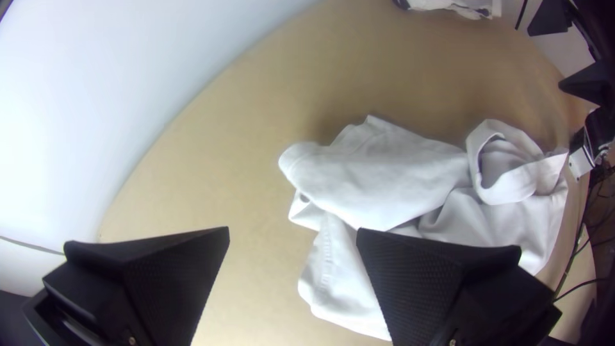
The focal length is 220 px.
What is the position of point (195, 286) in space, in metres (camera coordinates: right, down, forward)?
(-0.037, 0.043, 0.072)

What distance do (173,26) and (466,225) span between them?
595 mm

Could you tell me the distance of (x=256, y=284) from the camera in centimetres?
26.7

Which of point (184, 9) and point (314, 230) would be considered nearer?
point (314, 230)

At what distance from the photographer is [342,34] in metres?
0.36

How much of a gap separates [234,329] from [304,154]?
0.26m

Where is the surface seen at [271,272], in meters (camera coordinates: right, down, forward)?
(-0.027, 0.124, 0.267)

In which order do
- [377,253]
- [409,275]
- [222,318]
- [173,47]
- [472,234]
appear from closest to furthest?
1. [409,275]
2. [377,253]
3. [472,234]
4. [222,318]
5. [173,47]

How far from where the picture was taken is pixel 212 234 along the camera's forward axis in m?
0.09

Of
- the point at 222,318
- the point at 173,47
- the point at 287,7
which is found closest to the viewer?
the point at 222,318

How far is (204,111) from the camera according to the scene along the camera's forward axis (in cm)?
39.7

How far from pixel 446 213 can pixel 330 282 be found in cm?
13.0

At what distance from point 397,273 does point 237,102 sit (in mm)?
375

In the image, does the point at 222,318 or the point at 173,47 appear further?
the point at 173,47

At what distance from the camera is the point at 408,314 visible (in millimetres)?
61

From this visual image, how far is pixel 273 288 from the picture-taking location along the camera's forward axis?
0.851 ft

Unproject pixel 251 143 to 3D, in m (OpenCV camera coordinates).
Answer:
(-0.063, -0.052, 0.336)

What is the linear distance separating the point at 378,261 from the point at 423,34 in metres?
0.44

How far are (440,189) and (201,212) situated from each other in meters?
0.33

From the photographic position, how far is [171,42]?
37.6 centimetres

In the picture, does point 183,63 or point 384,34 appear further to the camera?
point 183,63

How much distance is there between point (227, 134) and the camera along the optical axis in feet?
1.17

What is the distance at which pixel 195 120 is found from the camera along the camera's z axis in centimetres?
39.6
